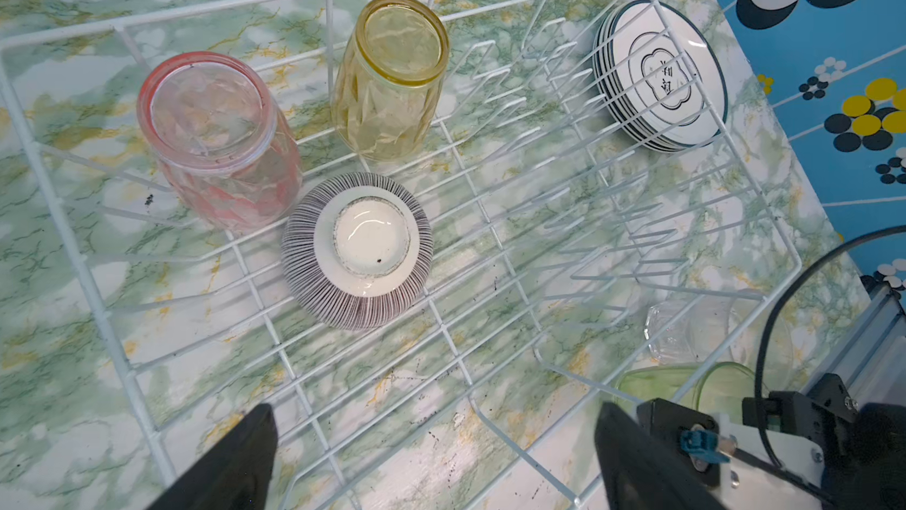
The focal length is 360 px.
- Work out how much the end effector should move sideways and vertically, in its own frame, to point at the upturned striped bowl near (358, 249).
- left: 4.5 cm; down: 3.3 cm
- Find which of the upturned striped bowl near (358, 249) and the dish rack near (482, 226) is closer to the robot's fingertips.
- the upturned striped bowl
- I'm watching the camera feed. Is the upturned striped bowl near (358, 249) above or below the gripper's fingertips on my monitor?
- above
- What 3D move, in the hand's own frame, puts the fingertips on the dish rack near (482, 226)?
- right: 5.0 cm; down: 8.0 cm; forward: 24.6 cm
